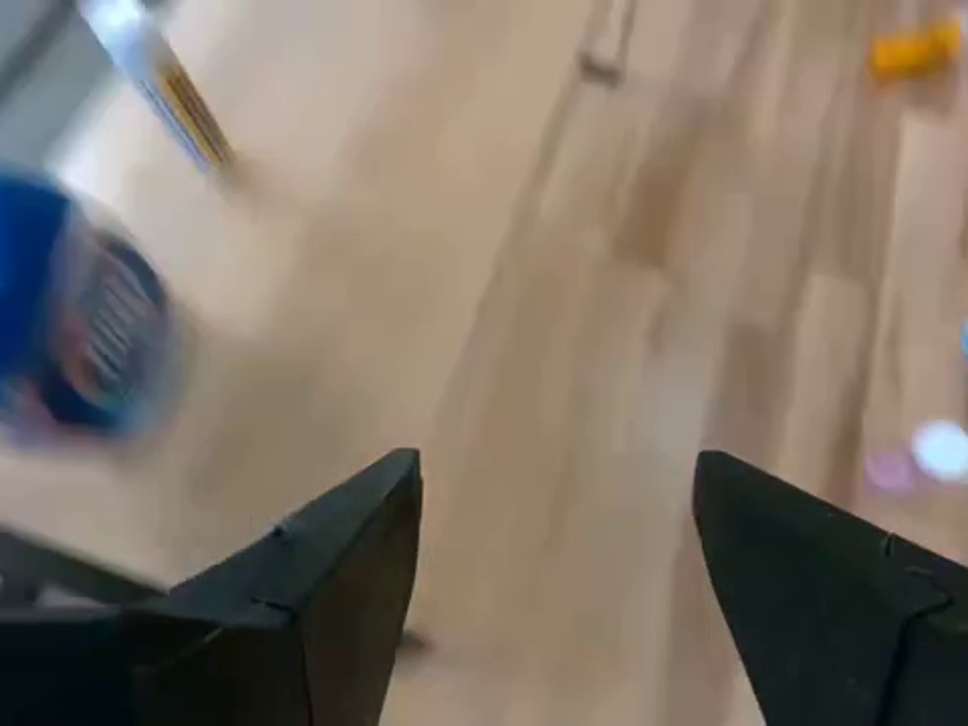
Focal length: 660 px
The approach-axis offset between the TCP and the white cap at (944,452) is 17.9 centimetres.
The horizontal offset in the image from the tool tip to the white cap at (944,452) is 19.4 centimetres to the right.
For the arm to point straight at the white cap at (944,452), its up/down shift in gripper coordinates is 8.7 centimetres down.
